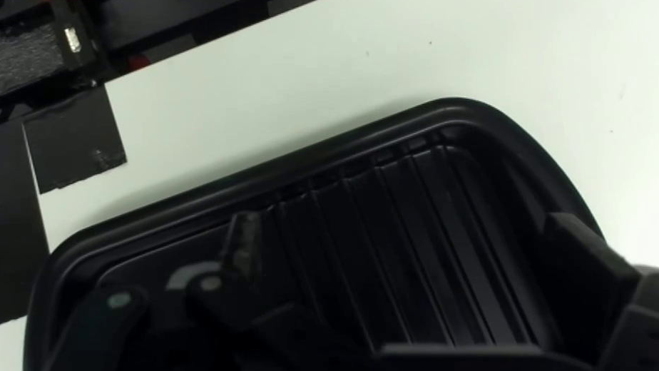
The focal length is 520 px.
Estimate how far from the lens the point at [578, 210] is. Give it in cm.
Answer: About 23.3 cm.
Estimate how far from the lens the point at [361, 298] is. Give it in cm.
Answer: About 25.0 cm.
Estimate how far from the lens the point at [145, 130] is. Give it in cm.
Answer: About 27.6 cm.
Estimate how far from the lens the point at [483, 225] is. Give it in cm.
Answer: About 25.6 cm.
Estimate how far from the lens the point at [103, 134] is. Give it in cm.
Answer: About 27.6 cm.
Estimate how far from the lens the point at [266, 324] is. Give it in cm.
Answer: About 9.4 cm.
